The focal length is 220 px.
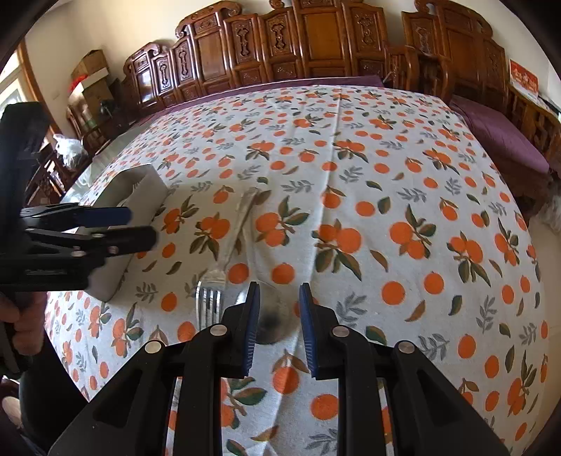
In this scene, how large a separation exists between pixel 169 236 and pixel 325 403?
0.813ft

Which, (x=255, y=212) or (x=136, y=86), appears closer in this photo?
(x=255, y=212)

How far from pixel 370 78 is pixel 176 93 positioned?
1.329 meters

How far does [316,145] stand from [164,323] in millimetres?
304

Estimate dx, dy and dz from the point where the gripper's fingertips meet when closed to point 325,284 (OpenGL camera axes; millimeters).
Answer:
(38, -3, -46)

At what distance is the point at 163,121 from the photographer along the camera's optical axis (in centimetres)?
63.1

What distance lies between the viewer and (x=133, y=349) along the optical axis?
166mm

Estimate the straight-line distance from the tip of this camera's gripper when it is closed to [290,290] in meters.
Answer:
0.051

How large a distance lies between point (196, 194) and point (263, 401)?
0.266 metres

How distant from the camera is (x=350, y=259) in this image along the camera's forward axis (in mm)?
184

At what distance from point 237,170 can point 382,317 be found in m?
0.262

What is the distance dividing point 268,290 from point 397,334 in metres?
0.114

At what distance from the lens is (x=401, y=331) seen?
0.137 metres

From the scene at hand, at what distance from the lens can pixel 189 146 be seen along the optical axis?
39.9 centimetres

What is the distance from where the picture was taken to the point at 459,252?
159 millimetres

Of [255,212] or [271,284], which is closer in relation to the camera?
[271,284]

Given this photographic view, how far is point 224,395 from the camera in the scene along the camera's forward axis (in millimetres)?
133

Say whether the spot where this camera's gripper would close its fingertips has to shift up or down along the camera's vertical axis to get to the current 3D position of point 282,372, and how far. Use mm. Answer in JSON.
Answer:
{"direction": "down", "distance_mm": 65}

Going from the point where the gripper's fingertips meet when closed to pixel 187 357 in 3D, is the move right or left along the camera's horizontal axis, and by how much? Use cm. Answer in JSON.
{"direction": "left", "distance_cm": 3.2}

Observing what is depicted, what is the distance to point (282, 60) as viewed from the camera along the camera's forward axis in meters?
0.926

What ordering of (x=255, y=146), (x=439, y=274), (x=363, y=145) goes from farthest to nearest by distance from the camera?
(x=255, y=146)
(x=363, y=145)
(x=439, y=274)

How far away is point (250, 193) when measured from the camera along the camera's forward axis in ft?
0.851

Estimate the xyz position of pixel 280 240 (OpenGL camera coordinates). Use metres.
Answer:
(0.001, -0.003, -0.212)

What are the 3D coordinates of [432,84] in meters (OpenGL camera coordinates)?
(0.569, 0.565, -0.495)

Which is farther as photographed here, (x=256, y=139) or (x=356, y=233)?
(x=256, y=139)

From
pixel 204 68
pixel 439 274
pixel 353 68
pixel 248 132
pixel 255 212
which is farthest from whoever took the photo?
pixel 204 68

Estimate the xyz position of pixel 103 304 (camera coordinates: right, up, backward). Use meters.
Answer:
(-0.233, -0.090, -0.206)
